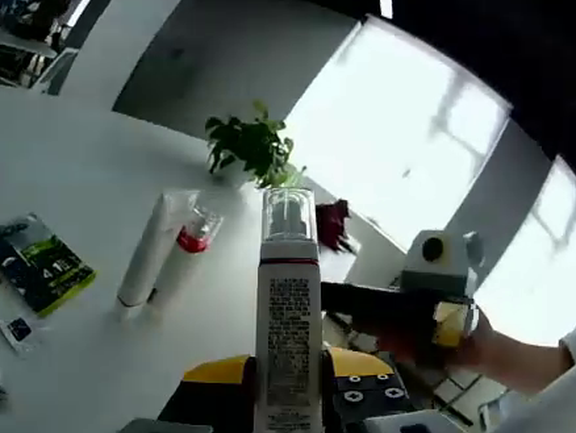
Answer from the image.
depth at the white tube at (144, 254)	25.5 cm
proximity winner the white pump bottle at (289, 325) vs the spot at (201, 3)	the white pump bottle at (289, 325)
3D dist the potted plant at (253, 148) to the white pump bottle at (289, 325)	98.0 cm
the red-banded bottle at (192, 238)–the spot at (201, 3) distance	387.8 cm
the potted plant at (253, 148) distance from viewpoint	102.7 cm
